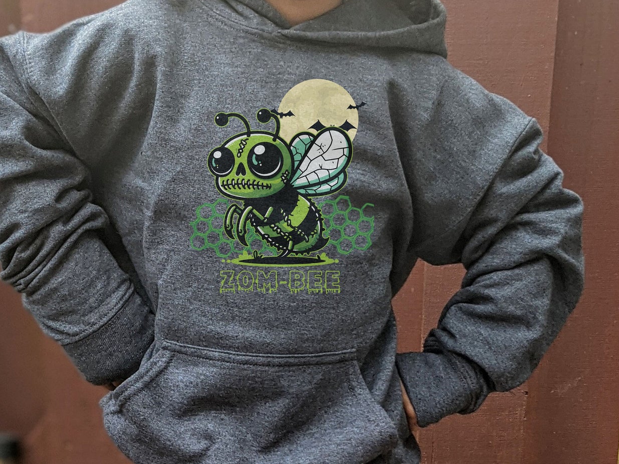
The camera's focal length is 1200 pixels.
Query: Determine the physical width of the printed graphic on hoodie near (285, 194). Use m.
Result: 0.159 m
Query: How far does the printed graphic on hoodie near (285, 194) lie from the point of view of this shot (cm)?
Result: 112.4 cm
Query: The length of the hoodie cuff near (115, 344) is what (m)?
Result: 0.090 m
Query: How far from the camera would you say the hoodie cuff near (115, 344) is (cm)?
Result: 115.7 cm
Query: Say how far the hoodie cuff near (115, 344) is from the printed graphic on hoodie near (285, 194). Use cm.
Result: 21.9 cm
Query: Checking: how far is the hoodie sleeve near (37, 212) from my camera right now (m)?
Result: 1.112 m
